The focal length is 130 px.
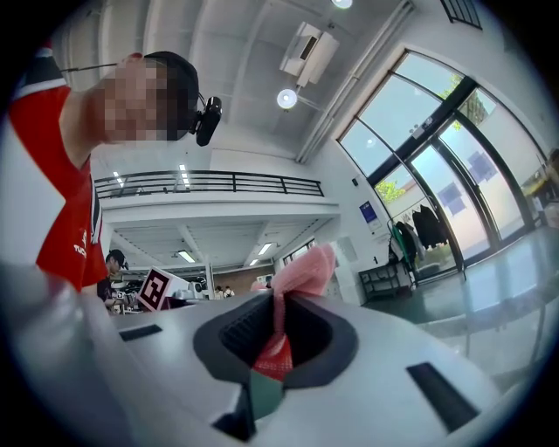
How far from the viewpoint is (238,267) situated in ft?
20.03

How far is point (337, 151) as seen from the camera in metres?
3.31

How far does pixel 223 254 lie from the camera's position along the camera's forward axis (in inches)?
180.44

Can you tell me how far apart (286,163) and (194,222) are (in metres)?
3.32

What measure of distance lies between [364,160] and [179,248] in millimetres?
5551

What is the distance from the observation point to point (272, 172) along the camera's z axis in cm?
358.8

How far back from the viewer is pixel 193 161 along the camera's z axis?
13.745ft

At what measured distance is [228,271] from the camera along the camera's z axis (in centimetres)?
580.9

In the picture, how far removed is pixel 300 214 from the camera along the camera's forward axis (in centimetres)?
285.2

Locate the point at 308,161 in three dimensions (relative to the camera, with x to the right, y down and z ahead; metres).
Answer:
(0.988, -2.246, 4.460)

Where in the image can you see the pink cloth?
(299,278)

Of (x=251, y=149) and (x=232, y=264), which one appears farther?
(x=232, y=264)

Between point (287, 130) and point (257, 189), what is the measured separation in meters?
2.98

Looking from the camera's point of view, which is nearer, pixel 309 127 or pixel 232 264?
pixel 309 127

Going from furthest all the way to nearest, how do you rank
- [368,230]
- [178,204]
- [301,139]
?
[301,139]
[368,230]
[178,204]

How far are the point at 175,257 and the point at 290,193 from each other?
377.6 centimetres

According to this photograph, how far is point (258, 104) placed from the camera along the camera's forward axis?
3249mm

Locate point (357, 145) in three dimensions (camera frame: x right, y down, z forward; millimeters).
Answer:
(2099, -2166, 3014)
